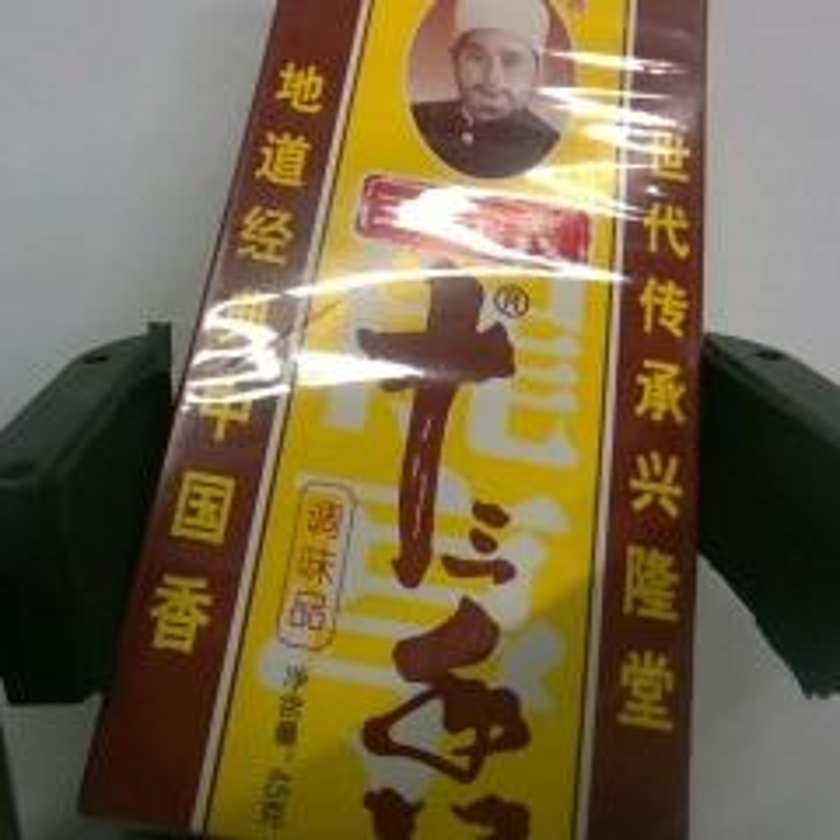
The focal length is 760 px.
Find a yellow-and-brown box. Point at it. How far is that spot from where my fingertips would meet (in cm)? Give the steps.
Where the fingertips would meet: pixel (411, 387), depth ≈ 10.8 cm
Yellow-and-brown box: pixel (407, 673), depth ≈ 7.3 cm
Forward = object depth − fingertip depth = 7.3 − 10.8 = -3.5 cm
Right of the fingertips ≈ -0.2 cm
Down from the fingertips ≈ 2.9 cm
Straight-line distance = √(forward² + right² + down²) = √((-3.5)² + (-0.2)² + 2.9²) = 4.5 cm
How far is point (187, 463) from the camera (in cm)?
7.2
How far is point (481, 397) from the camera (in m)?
0.083
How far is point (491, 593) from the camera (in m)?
0.076
